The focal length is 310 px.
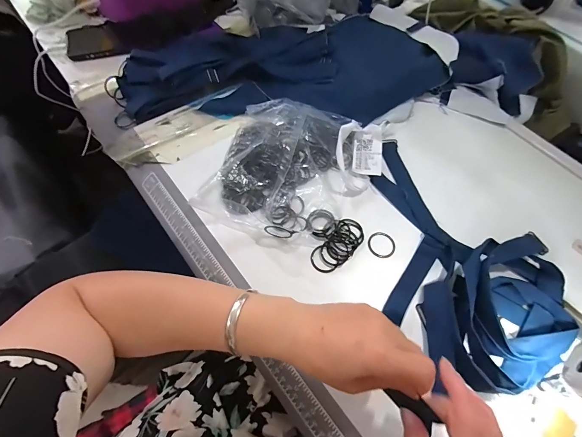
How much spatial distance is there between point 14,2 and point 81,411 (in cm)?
87.3

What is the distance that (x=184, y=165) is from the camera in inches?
17.35

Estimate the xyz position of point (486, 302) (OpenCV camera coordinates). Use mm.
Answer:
(215, 92, 341)

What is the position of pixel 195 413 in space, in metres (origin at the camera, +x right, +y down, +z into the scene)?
(-0.126, 0.259, 0.423)

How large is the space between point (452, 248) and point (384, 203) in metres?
0.101

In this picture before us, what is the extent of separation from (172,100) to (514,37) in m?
0.662

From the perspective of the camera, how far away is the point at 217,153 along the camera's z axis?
1.512ft

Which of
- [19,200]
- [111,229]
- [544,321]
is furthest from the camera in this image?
[19,200]

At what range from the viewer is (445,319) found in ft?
1.123

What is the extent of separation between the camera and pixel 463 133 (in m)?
0.511

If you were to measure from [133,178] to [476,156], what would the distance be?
528mm

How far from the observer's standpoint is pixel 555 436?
311mm

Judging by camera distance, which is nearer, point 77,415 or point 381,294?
point 77,415

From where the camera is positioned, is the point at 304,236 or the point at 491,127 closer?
the point at 304,236

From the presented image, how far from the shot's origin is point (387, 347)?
23.6cm

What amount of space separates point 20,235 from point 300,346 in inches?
28.24

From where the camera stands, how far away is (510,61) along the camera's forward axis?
0.606 metres

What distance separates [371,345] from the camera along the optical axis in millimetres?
239

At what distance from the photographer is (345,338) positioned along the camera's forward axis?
25.0cm

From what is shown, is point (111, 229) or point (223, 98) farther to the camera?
point (111, 229)

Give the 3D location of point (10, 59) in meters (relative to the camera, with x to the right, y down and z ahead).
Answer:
(-0.749, -0.426, 0.840)

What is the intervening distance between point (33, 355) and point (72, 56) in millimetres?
549

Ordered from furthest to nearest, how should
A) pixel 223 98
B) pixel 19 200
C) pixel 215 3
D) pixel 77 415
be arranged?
pixel 19 200, pixel 215 3, pixel 223 98, pixel 77 415
